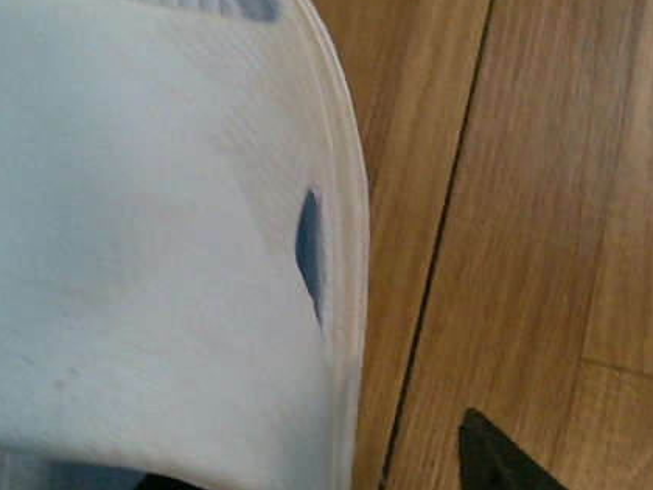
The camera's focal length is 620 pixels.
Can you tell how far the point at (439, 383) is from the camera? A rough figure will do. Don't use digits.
One hundred thirty millimetres
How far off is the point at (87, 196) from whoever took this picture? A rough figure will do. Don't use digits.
Seventy-six millimetres
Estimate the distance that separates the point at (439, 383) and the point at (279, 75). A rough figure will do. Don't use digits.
Seventy millimetres
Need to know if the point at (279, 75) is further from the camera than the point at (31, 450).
Yes
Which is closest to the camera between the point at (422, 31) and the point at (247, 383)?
The point at (247, 383)
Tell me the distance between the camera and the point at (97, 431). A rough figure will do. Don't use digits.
Sixty-two millimetres
